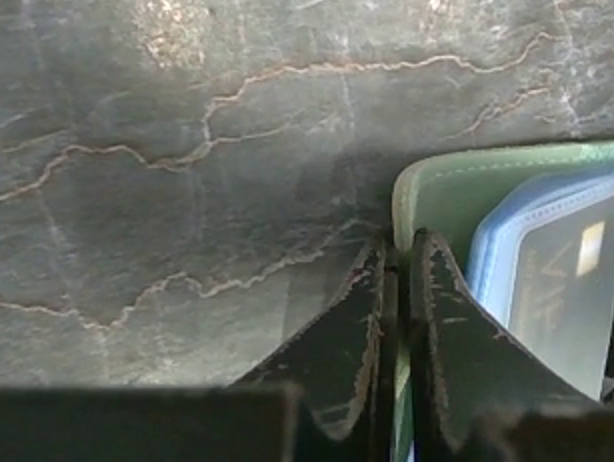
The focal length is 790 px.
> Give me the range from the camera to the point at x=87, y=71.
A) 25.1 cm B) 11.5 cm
B)
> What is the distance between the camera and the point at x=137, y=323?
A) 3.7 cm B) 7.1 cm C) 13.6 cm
C)
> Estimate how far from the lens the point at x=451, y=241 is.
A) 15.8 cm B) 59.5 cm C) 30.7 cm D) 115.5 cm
A)
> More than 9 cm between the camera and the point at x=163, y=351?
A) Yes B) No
A)
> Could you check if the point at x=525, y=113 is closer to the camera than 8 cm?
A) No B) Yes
A)
